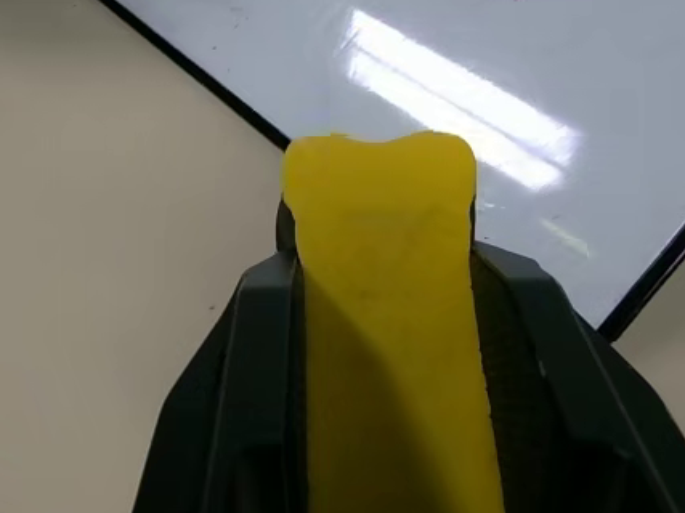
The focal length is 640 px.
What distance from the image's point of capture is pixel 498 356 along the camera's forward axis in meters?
0.08

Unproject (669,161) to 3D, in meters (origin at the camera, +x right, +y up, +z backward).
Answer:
(0.086, 0.025, -0.167)

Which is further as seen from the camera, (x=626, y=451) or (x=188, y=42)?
(x=188, y=42)

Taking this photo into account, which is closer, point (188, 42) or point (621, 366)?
point (621, 366)

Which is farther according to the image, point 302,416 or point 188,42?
point 188,42

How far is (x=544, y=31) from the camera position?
186 mm

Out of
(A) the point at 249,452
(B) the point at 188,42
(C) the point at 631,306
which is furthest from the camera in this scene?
(B) the point at 188,42

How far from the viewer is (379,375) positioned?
0.282 ft

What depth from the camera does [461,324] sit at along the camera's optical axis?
90 mm

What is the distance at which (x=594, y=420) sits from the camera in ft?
0.21

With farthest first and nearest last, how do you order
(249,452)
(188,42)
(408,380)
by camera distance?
1. (188,42)
2. (408,380)
3. (249,452)

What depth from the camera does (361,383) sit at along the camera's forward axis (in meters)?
0.09

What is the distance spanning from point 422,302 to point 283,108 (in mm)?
148

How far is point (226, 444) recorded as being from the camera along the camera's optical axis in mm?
62

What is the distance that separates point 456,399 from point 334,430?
0.054ft

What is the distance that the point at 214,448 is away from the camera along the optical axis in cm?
6.2

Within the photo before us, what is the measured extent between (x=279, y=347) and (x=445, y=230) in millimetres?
37

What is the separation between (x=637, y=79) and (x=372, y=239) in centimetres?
11.9

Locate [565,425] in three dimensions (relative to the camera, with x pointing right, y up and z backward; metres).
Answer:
(0.022, -0.016, -0.063)

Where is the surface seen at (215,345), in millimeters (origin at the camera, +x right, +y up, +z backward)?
(-15, -10, -74)

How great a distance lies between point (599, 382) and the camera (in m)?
0.07
